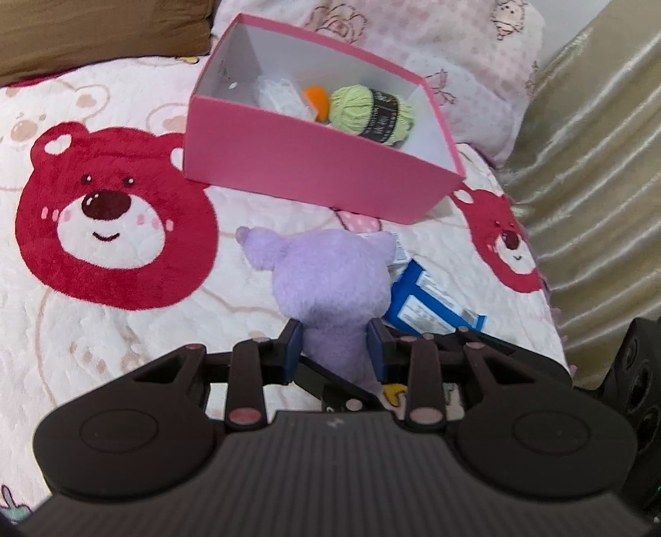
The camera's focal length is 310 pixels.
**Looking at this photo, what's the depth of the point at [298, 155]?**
26.9cm

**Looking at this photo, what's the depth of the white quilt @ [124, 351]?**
18.9cm

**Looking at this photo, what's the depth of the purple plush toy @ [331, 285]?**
15.2cm

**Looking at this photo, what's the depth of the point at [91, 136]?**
25.0cm

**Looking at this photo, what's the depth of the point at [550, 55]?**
60.5cm

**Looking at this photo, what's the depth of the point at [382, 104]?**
37.5cm

